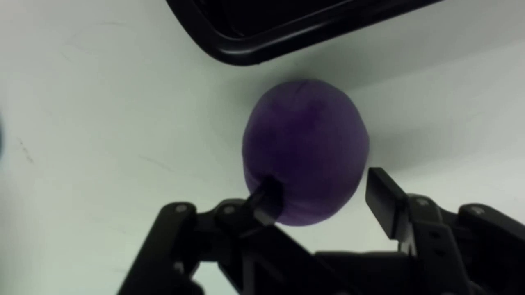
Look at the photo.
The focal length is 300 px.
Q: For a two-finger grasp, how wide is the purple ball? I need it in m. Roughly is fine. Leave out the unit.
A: 0.07
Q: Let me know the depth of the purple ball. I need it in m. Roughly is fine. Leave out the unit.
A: 0.14
